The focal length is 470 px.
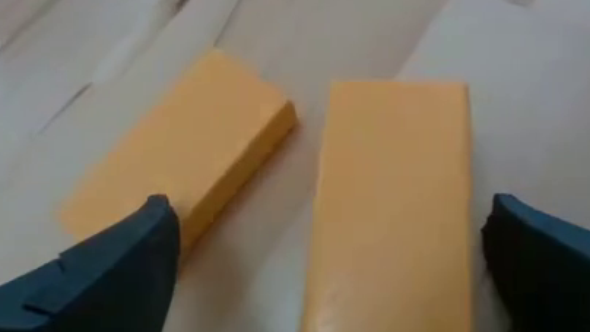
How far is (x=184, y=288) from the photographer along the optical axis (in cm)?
12.0

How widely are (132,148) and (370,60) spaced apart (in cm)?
7.0

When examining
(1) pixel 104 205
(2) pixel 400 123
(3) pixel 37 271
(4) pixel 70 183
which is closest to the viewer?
(3) pixel 37 271

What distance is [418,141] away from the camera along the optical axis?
0.092 meters

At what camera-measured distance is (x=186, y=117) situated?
4.75 inches

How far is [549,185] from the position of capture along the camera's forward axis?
11.2cm

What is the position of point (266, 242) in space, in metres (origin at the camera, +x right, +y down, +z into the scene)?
(-0.007, 0.019, 0.120)

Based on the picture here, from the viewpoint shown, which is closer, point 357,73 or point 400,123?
point 400,123

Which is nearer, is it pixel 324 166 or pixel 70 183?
pixel 324 166

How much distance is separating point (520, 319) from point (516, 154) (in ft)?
0.134

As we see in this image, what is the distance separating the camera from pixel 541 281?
0.087 meters

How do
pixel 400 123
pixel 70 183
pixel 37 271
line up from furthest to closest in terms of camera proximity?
pixel 70 183, pixel 400 123, pixel 37 271

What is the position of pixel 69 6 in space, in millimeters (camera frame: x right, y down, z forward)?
(-82, -58, 167)

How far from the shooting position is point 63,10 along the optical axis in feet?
0.548

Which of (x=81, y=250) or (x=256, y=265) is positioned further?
(x=256, y=265)

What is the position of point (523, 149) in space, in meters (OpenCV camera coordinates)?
(0.056, -0.004, 0.117)

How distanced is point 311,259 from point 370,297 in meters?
0.012

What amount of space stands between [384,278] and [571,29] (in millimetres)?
92

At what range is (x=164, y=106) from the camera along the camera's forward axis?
12.4 cm

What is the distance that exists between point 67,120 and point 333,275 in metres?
0.106

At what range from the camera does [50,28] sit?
0.165 meters

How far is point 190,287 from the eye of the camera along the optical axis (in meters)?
0.120

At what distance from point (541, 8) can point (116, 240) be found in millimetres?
124
